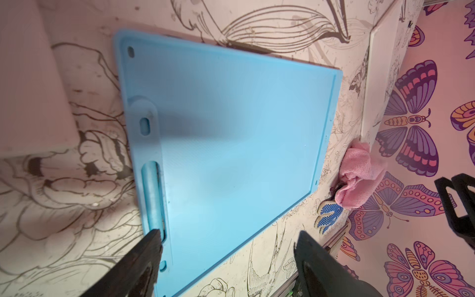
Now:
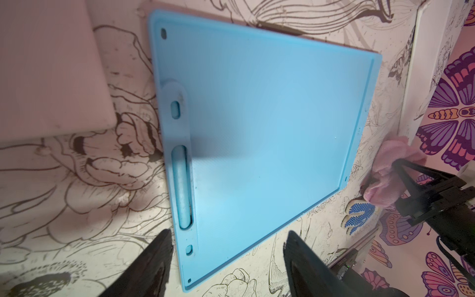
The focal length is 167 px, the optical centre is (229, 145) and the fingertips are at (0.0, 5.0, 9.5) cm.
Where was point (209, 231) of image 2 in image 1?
[184, 244]
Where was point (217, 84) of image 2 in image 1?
[189, 100]
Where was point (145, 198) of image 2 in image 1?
[114, 217]
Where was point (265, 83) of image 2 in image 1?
[237, 98]
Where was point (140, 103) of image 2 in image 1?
[106, 120]
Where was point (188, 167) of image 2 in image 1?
[160, 183]
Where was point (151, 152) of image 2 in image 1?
[119, 169]
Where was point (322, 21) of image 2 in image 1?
[288, 41]
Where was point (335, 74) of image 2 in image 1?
[302, 88]
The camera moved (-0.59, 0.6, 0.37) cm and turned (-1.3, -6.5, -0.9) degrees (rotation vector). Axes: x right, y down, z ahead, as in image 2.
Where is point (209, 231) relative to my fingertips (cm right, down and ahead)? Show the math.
In image 1: (184, 244)
Lens distortion: small
Corrected for the turn = (184, 244) rotated by (1.3, 6.5, 0.9) degrees = (203, 236)
Parallax in x = 203 - 209 = -6 px, too small to triangulate
Depth ≈ 14.3 cm
Right of the camera ≈ -1.7 cm
Down from the camera ≈ 6.9 cm
From the fingertips = (right, down, depth) - fingertips = (-1.7, 6.9, 14.3) - (0.0, 5.0, 9.5) = (-1.7, 1.9, 4.8) cm
Between the fingers? no
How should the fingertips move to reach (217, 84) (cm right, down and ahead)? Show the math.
In image 1: (189, 100)
Lens distortion: small
Corrected for the turn = (189, 100) rotated by (1.3, 6.5, 0.9) degrees = (209, 96)
Parallax in y = 96 - 84 = 12 px
Pixels from centre = 96 - 145 = -49 px
Depth = (focal length × move down - pixels from centre × move ahead) / parallax = (167 × 0.6 - (-49) × 0.37) / 12 = (100.2 - (-18.13)) / 12 = 118.33 / 12 = 9.9 cm
Right of the camera ≈ -0.7 cm
Down from the camera ≈ -3.4 cm
From the fingertips = (right, down, depth) - fingertips = (-0.7, -3.4, 9.9) - (0.0, 5.0, 9.5) = (-0.7, -8.4, 0.4) cm
Between the fingers? no
